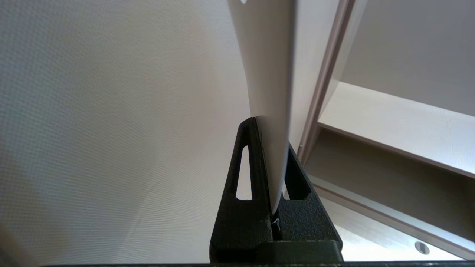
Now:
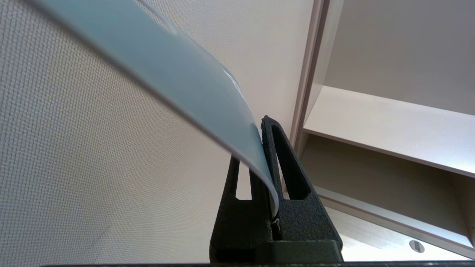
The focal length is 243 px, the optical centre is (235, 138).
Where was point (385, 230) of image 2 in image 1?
[392, 229]
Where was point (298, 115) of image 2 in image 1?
[314, 109]
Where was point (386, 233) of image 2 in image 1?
[392, 232]
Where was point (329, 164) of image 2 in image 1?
[339, 161]
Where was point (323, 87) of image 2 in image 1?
[339, 83]
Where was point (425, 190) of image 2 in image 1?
[434, 193]
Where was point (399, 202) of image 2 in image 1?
[407, 203]
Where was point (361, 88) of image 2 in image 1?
[377, 87]
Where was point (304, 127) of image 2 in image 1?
[318, 120]
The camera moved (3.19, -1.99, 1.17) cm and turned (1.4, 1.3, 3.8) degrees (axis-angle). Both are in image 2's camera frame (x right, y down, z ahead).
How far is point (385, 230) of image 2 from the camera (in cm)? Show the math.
Match in image 1: (392, 229)
Lens distortion: small
Without the rotation = (392, 229) rotated by (-1.4, -1.3, -3.8) degrees = (391, 224)
Disparity in x = 391 - 385 = 6 px, too small to triangulate
Depth by eye ~ 102.6 cm
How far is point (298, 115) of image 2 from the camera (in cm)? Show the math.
Match in image 1: (314, 109)
Lens distortion: small
Without the rotation = (314, 109) rotated by (-1.4, -1.3, -3.8) degrees = (306, 110)
Disparity in x = 306 - 298 = 8 px, too small to triangulate
Depth by eye ~ 91.1 cm
